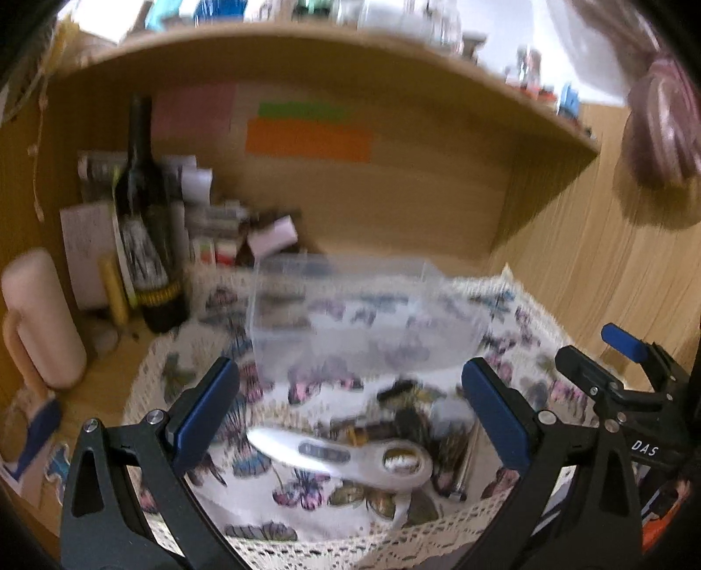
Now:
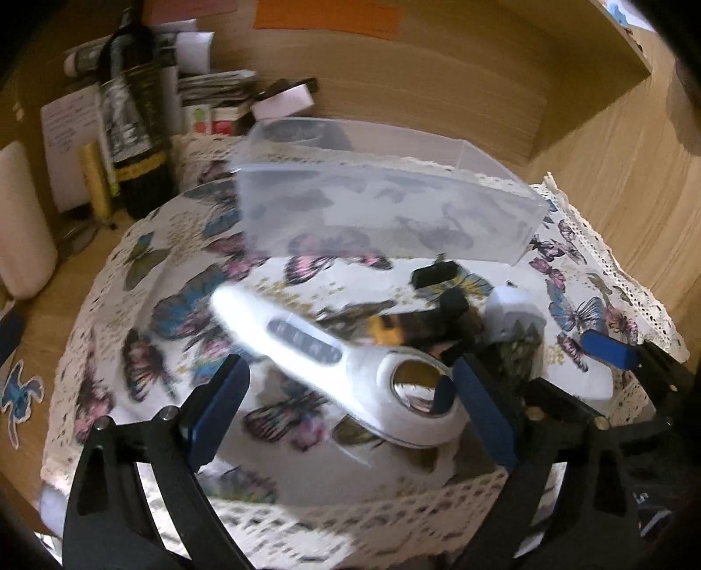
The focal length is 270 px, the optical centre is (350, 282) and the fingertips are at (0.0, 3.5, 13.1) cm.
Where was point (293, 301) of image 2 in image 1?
[296, 419]
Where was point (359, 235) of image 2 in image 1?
[339, 361]
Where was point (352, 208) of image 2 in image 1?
[333, 337]
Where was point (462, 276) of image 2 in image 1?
[417, 388]
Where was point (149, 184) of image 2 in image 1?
[166, 306]
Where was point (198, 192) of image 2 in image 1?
[210, 320]
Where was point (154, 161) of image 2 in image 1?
[171, 291]
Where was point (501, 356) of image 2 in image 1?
[439, 447]
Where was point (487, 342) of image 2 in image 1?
[430, 438]
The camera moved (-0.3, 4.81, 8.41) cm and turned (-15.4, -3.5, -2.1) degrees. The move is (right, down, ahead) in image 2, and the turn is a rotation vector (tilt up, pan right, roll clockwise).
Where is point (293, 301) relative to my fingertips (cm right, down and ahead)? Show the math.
Match in image 1: (296, 419)
Lens distortion: too large to triangulate
Depth by eye ≈ 16.9 cm
Right of the camera = (x − centre x) × depth ÷ focal length = (293 − 350) × 16.9 ÷ 270 = -3.6 cm
Down from the camera = (y − centre y) × depth ÷ focal length = (301 − 282) × 16.9 ÷ 270 = 1.2 cm
Offset = (right, down, depth) − fingertips = (-3.6, 1.2, 16.9) − (0.0, 3.5, 13.1) = (-3.6, -2.3, 3.8) cm
Between the fingers? no
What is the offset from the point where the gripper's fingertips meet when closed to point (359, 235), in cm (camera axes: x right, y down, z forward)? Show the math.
Match in image 1: (339, 361)
Lens distortion: too large to triangulate
Depth by eye ≈ 19.1 cm
Right of the camera = (x − centre x) × depth ÷ focal length = (359 − 350) × 19.1 ÷ 270 = 0.6 cm
Down from the camera = (y − centre y) × depth ÷ focal length = (235 − 282) × 19.1 ÷ 270 = -3.3 cm
Offset = (right, down, depth) − fingertips = (0.6, -3.3, 19.1) − (0.0, 3.5, 13.1) = (0.6, -6.8, 6.0) cm
Between the fingers? no
